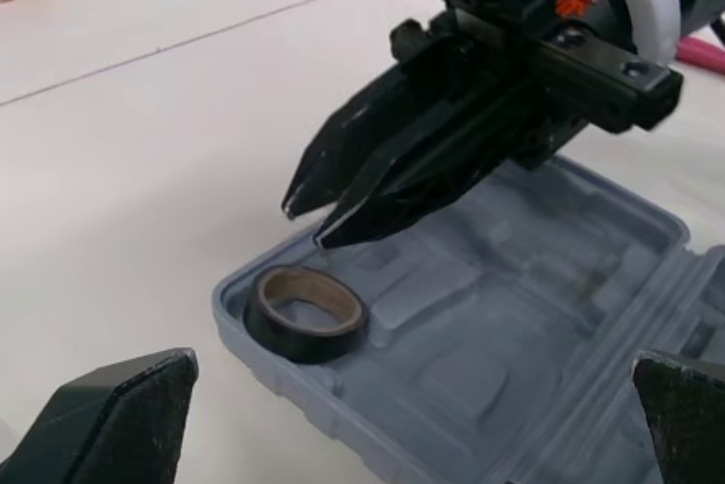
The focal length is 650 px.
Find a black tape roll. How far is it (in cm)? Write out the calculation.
Pixel: (298, 344)
Edges: (250, 298), (362, 335)
Apparent span = sqrt((362 - 250)**2 + (335 - 298)**2) = 118 px
True span ~ 4.1 cm
Depth = focal length * true span / apparent span = 650 * 4.1 / 118 = 22.6 cm
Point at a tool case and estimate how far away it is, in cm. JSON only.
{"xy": [518, 303], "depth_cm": 26.5}
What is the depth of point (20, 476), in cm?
6.3
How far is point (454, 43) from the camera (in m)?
0.189
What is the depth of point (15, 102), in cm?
32.9
